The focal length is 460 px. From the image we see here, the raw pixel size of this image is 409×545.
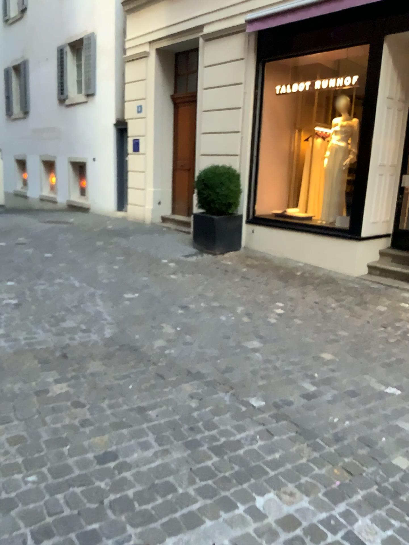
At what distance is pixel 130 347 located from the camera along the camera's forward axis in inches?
136

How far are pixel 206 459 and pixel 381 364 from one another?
2075mm

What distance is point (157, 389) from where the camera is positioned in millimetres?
2822

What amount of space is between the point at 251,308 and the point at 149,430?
8.65 ft

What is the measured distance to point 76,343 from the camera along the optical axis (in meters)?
3.41

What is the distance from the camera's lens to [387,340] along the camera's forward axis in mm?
4273

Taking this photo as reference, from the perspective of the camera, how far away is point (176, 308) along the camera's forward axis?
4562 millimetres

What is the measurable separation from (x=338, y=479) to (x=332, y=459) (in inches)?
5.8

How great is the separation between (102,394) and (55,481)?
79 cm

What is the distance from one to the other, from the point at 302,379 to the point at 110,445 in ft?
5.05

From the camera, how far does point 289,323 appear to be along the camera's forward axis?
4.48m

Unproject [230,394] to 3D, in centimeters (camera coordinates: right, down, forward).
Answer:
(17, 80, 288)

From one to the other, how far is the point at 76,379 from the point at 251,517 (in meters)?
1.42

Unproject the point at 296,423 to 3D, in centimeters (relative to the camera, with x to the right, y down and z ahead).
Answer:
(53, 89, 261)

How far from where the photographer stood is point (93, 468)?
6.60 feet

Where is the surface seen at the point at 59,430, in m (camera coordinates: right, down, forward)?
(-0.71, 0.81, 2.27)

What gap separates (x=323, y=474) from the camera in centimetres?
217

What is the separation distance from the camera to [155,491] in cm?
191
